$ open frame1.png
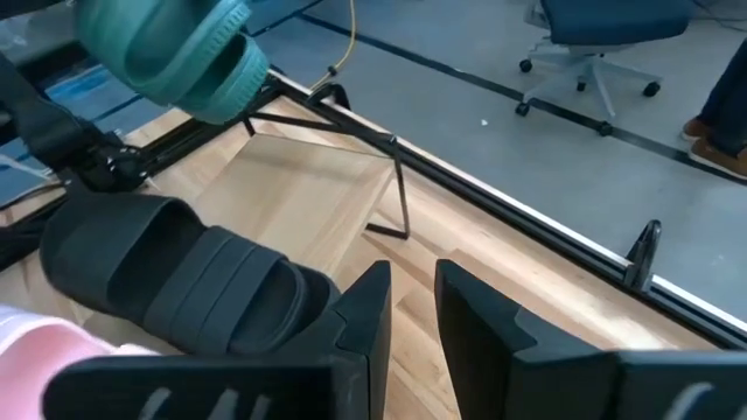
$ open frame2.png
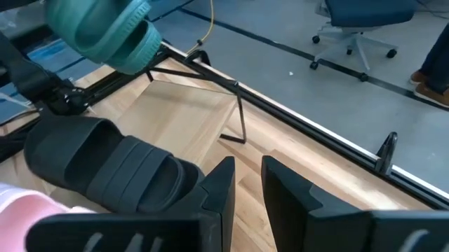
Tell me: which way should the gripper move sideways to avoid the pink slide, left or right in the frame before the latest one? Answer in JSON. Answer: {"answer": "right"}
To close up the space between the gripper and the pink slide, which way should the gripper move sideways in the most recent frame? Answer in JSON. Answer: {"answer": "left"}
